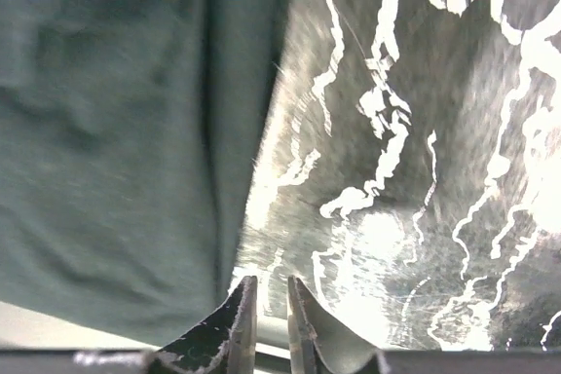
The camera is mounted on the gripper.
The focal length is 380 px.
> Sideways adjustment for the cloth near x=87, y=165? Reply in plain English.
The off-center distance of the cloth near x=87, y=165 from the gripper centerline is 9.6 cm to the left.
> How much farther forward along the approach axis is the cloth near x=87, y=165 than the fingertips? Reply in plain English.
Counting only the direction the gripper points, the cloth near x=87, y=165 is ahead of the jaw tips by 7.5 cm.
